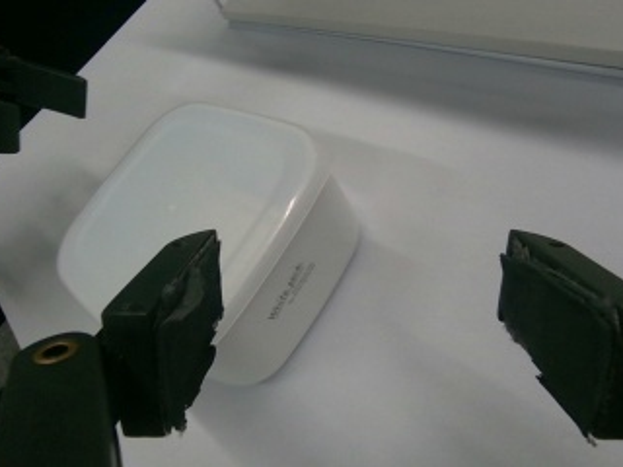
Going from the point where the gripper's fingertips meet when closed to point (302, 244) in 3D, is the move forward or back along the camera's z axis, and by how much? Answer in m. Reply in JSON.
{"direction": "forward", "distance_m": 0.064}

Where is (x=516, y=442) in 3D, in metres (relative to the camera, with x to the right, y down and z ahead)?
(0.072, 0.073, 0.145)

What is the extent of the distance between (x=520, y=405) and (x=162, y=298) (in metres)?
0.14

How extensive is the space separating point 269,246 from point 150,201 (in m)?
0.07

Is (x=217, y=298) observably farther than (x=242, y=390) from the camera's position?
No

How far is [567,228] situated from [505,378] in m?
0.07

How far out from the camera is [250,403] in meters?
0.20

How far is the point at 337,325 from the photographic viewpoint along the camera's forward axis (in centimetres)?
19.8

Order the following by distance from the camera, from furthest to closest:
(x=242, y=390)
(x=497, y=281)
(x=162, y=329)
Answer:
1. (x=242, y=390)
2. (x=497, y=281)
3. (x=162, y=329)

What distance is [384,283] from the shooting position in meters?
0.20

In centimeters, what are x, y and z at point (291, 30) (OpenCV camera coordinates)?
(-1.6, -16.3, 33.7)

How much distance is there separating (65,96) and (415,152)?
20.5cm

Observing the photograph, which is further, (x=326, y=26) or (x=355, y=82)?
(x=326, y=26)

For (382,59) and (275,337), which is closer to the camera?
(275,337)

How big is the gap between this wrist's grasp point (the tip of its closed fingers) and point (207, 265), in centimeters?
4.0

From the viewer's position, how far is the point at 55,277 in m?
0.32

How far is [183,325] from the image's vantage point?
0.08m

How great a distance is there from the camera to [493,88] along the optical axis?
0.22 metres

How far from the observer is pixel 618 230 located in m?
0.16

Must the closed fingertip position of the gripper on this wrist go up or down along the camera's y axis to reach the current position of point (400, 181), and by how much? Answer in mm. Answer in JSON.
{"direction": "up", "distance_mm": 34}

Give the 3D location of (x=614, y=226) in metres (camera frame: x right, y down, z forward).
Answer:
(0.121, -0.003, 0.164)

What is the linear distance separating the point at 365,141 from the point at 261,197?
0.335 ft

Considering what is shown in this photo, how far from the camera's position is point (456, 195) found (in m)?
0.20

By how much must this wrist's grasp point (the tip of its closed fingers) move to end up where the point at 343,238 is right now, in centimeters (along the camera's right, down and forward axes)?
(0.3, -0.4, 8.9)

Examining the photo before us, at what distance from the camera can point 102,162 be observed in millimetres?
369

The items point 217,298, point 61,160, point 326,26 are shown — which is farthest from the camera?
point 61,160

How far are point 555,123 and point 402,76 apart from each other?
0.317 feet
